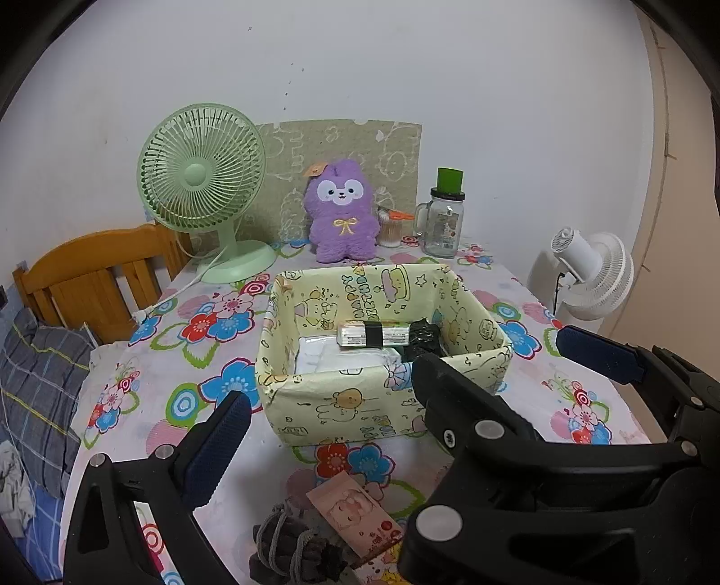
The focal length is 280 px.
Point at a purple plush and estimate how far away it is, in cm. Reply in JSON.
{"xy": [338, 198], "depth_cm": 49.5}
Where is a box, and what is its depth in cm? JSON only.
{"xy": [366, 403], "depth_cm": 18.5}
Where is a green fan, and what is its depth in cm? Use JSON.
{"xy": [201, 165], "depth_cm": 30.4}
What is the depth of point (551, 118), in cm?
49.2
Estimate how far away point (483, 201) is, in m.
0.636
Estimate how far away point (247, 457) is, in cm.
21.2
